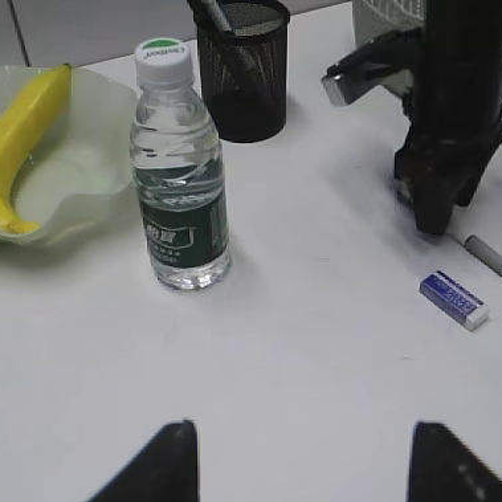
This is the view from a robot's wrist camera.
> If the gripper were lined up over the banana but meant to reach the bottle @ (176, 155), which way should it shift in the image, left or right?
Right
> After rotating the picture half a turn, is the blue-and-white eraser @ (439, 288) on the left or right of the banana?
Left
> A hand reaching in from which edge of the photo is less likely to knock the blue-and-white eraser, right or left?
Left
